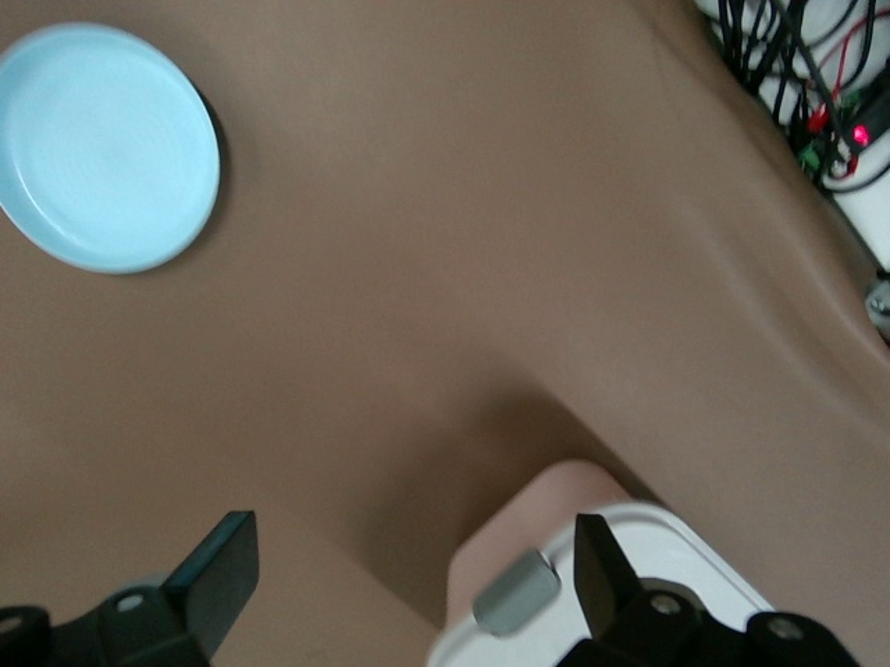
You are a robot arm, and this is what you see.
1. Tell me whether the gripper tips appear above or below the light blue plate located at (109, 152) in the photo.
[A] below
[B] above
[A] below
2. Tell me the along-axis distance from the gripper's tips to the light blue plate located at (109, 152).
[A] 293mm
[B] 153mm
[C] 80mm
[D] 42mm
[A] 293mm
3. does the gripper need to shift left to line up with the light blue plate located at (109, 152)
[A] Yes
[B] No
[A] Yes
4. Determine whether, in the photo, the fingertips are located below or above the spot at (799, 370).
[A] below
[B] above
[A] below
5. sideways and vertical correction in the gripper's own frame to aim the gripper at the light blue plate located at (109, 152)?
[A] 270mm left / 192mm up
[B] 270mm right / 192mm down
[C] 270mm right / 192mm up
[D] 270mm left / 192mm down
[A] 270mm left / 192mm up
